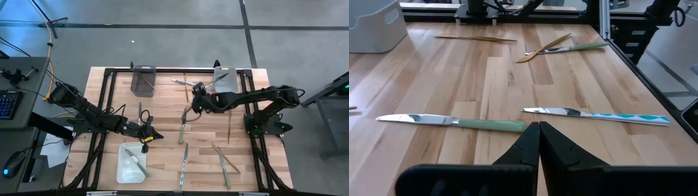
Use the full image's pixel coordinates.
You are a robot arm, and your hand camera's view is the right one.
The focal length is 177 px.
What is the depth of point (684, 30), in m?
2.238
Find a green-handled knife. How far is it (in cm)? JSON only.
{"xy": [452, 122], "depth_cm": 25.6}
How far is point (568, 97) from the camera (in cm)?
31.2
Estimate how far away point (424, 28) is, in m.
0.499
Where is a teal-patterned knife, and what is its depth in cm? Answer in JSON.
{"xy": [597, 115], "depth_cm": 28.0}
